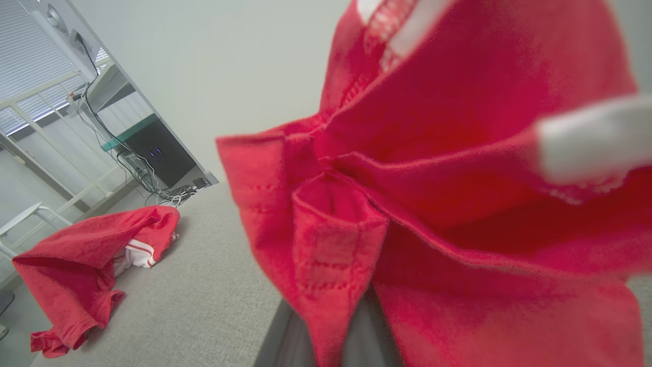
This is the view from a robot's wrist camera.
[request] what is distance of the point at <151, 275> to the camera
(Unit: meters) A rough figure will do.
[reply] 0.36 meters
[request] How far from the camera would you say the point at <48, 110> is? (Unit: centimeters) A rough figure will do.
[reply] 165 centimeters
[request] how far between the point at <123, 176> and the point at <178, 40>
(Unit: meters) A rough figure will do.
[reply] 1.90 meters
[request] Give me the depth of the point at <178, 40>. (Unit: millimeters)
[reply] 691 millimeters
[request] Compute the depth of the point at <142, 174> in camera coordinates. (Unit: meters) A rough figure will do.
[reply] 1.62 meters
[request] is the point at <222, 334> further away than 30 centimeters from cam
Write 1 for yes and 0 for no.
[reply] 0
